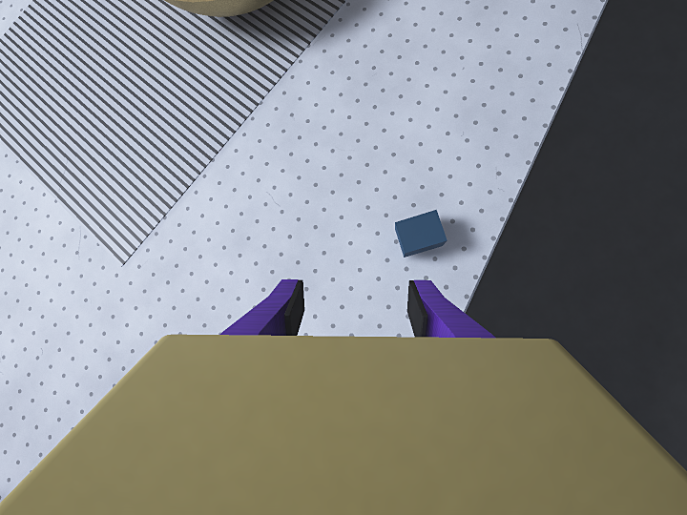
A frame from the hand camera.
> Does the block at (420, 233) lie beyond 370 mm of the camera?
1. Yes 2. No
2.
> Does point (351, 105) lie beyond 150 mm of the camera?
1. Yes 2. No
1.
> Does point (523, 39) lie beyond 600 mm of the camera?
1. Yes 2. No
2.
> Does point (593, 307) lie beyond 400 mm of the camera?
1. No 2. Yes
2.
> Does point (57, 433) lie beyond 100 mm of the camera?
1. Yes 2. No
1.
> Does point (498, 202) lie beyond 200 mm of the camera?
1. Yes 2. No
1.
